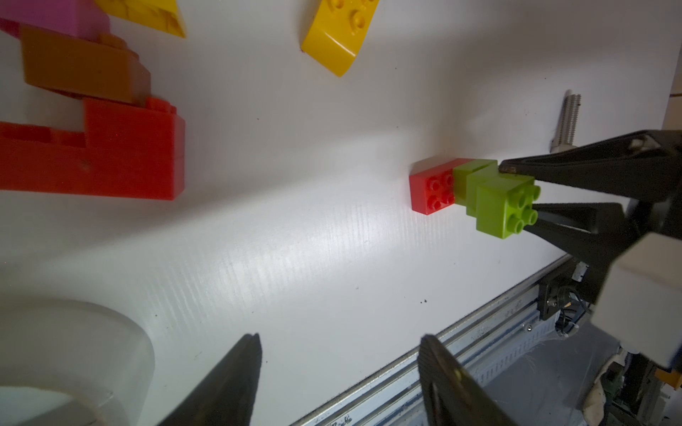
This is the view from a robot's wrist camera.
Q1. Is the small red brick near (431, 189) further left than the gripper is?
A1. nope

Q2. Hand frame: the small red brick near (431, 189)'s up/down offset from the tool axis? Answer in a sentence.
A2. In the wrist camera image, the vertical offset of the small red brick near (431, 189) from the gripper's pointing line is 0.6 inches up.

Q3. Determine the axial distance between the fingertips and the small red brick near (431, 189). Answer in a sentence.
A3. The axial distance from the jaws to the small red brick near (431, 189) is 4.8 inches.

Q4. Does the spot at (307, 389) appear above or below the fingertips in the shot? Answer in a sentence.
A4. The spot at (307, 389) appears below the fingertips in the shot.

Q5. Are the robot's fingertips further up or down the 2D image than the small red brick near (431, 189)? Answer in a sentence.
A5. In the 2D image, the robot's fingertips appear further down.

